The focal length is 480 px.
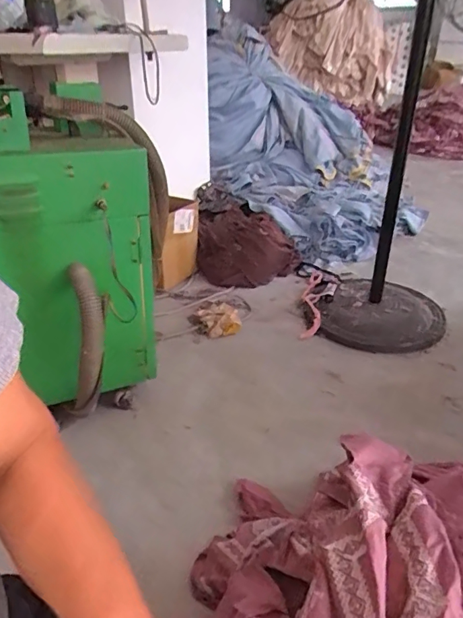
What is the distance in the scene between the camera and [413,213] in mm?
2073

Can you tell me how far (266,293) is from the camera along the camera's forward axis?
1603mm

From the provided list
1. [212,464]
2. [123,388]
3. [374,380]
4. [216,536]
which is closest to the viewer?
[216,536]

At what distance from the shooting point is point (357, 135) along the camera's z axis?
193.0cm

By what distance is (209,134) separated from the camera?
1832 millimetres

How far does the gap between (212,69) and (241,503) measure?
5.602 feet

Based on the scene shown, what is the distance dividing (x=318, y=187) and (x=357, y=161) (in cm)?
19.1

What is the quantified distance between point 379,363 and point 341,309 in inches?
9.11

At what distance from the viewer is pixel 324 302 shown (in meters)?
1.42

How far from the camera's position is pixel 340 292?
57.90 inches

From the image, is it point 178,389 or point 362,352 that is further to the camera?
point 362,352

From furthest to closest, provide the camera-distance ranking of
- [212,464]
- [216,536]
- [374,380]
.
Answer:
[374,380] > [212,464] > [216,536]

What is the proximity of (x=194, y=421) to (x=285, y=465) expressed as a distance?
21.8cm

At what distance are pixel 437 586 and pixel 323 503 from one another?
19.9 cm

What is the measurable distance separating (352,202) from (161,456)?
4.376ft

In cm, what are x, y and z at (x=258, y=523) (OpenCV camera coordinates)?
(4.3, 34.8, 78.5)

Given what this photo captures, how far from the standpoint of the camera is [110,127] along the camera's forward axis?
92.7 cm

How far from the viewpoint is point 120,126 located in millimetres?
928

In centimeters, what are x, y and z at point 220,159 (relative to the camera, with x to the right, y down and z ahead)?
(-4.3, -57.4, 186.3)

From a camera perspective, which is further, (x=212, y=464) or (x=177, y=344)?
(x=177, y=344)

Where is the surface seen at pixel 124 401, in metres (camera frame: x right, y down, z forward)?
(-0.236, 0.205, 1.070)

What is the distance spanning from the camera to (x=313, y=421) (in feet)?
3.52

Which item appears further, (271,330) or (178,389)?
(271,330)
